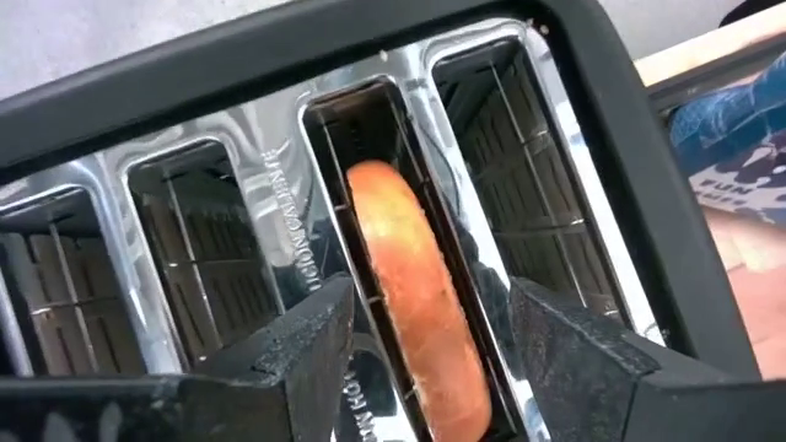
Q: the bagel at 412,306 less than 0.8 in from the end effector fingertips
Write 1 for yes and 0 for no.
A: 1
